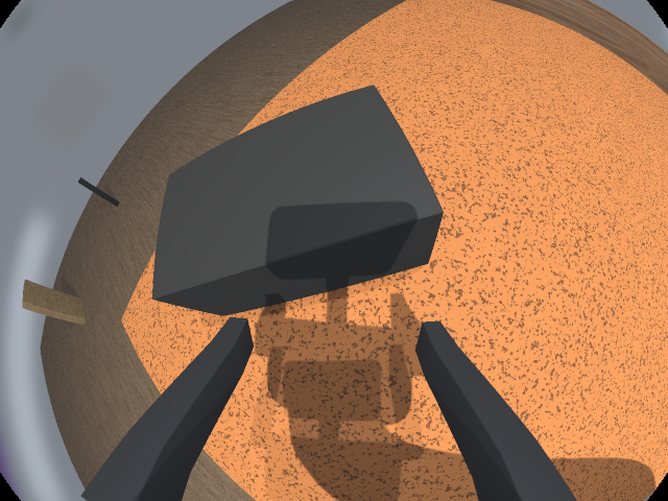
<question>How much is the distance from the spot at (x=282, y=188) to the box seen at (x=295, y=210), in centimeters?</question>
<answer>1.8</answer>
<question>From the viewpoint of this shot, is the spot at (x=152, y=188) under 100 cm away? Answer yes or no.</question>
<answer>No</answer>
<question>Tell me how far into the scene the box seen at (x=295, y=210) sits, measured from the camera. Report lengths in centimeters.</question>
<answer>12.2</answer>
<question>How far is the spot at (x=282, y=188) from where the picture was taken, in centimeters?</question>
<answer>12.9</answer>
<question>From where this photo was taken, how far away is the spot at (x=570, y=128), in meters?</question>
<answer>0.171</answer>
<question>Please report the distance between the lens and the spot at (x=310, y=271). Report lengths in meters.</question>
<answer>0.138</answer>
